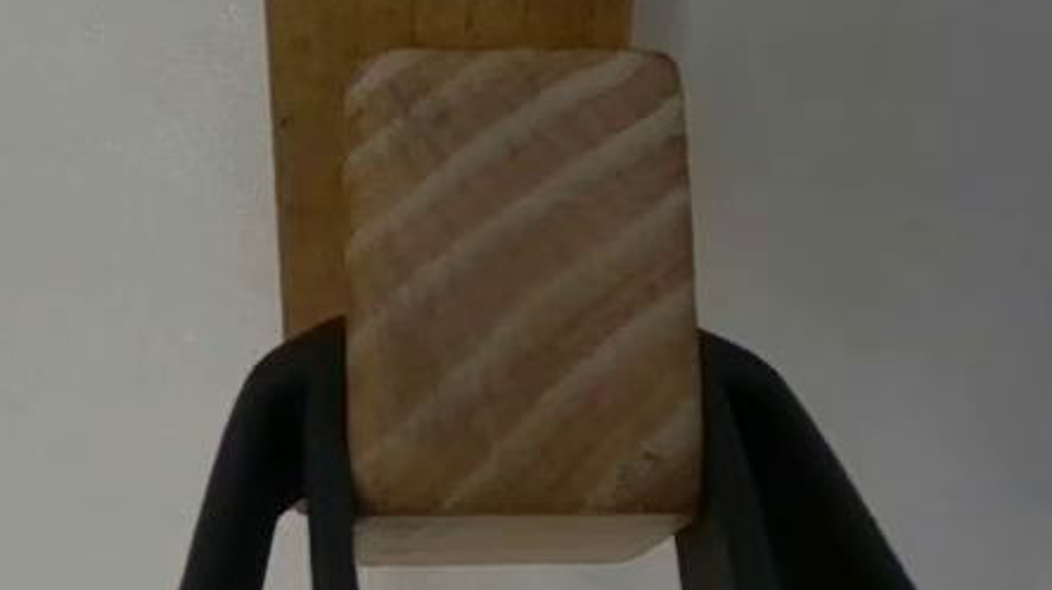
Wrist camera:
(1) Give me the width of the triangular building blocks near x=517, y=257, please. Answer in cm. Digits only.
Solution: 2.2
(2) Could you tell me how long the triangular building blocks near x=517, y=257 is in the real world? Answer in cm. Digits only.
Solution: 3.2
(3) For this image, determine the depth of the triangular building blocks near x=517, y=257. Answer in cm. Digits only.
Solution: 10.0
